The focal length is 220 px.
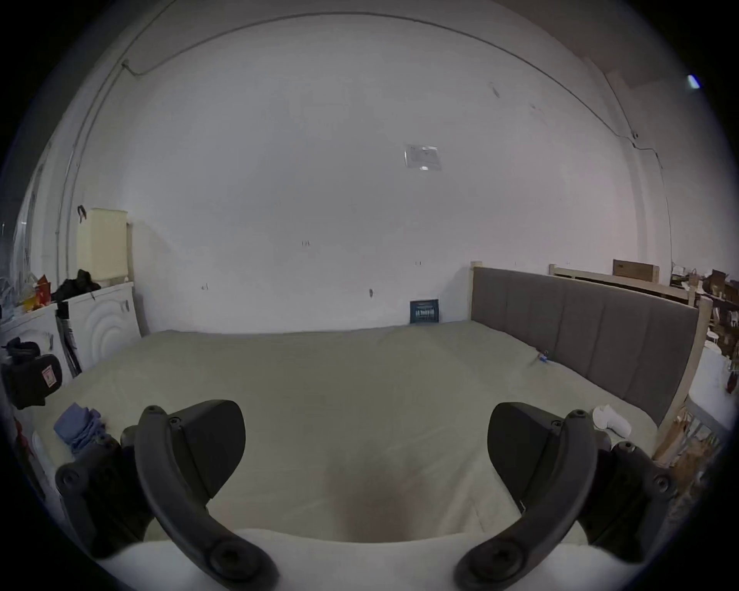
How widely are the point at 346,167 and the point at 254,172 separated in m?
0.51

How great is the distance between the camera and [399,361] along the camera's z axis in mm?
745

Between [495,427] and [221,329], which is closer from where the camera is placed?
[495,427]

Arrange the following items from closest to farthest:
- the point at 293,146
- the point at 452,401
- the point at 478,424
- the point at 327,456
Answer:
the point at 327,456 < the point at 478,424 < the point at 452,401 < the point at 293,146

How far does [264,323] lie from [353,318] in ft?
1.64

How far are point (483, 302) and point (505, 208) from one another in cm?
71.1

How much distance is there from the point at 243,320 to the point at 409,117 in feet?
5.10

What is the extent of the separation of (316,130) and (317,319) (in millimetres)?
1073

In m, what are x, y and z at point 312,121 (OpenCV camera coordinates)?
(-0.324, -0.992, 0.959)

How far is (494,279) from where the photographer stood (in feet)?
3.15

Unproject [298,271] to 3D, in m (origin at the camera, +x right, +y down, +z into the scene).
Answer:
(-0.374, -0.130, 1.106)

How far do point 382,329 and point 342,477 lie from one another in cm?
83.5

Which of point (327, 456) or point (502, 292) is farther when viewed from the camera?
point (502, 292)

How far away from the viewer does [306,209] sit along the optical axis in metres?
1.06

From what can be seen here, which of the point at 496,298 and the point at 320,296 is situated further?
the point at 320,296

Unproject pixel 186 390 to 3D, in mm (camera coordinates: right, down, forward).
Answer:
(-579, 300, 489)

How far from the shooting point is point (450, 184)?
1.14 meters

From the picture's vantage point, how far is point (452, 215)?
117.0cm

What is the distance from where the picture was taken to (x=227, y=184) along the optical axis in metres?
0.96

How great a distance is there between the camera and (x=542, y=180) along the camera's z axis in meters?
1.19

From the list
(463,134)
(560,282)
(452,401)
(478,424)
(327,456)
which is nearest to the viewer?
(327,456)

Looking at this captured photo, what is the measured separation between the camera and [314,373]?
678mm

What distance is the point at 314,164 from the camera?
1.01m
